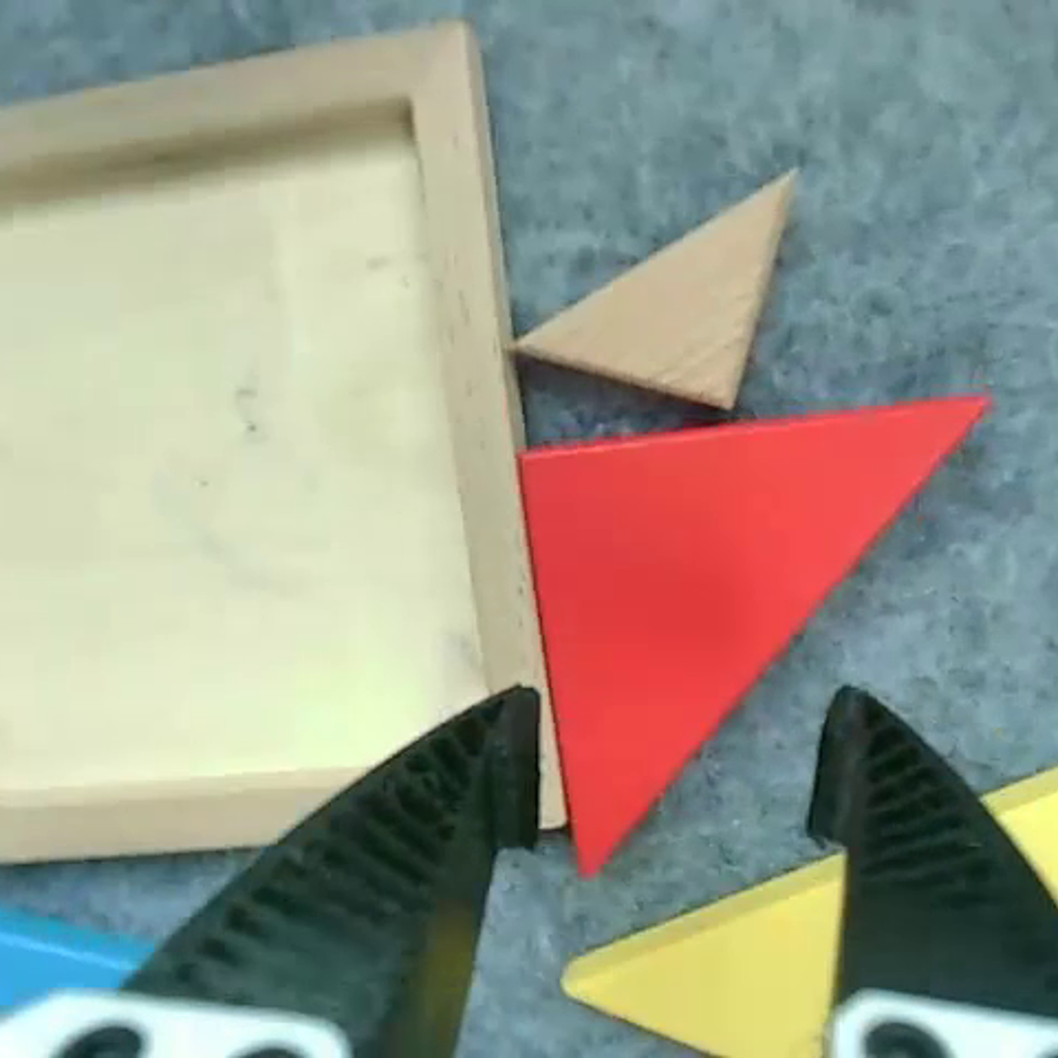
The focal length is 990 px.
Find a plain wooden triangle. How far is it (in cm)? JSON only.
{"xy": [677, 309], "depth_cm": 14.2}
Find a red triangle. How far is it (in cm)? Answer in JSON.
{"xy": [699, 541], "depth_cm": 14.3}
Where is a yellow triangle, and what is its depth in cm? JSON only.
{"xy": [743, 970], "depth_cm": 15.2}
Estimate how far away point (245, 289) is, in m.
0.16
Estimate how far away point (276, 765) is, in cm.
16.9
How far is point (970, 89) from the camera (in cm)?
13.7
